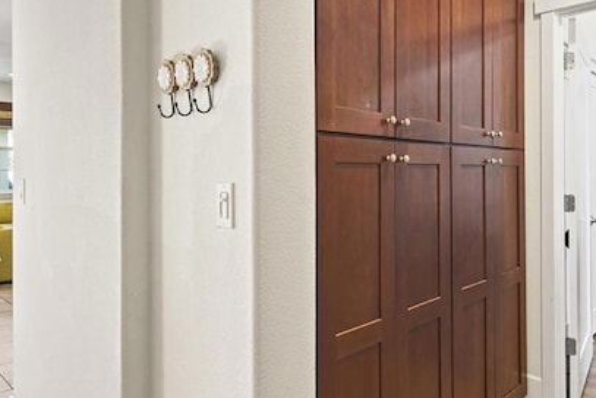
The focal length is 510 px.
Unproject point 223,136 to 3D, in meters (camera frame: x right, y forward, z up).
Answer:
(-0.19, 1.34, 0.17)

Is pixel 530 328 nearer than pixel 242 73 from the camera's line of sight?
No

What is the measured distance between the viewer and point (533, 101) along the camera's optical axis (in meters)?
2.49

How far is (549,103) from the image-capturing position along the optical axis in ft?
7.93

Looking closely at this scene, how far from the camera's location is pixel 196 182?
1.46 m

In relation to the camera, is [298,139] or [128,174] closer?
[298,139]

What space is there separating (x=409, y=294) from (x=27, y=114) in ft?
6.07

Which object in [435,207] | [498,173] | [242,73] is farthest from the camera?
[498,173]

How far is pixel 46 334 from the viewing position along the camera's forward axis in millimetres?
2209

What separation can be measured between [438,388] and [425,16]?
1.42 meters

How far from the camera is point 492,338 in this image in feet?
7.53

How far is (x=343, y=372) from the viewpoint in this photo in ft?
5.07

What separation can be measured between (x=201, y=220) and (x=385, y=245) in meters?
0.61

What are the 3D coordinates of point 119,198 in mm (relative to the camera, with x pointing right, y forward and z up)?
(-553, 1636, 6)

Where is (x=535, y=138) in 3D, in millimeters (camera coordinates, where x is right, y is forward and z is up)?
(1219, 2490, 311)

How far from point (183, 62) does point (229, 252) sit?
547mm

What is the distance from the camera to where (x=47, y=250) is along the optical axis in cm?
218

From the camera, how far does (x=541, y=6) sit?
2.43m

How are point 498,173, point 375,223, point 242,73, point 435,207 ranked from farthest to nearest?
point 498,173 > point 435,207 > point 375,223 > point 242,73

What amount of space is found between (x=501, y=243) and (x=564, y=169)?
570 millimetres

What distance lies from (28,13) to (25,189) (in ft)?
2.59

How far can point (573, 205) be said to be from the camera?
257 cm
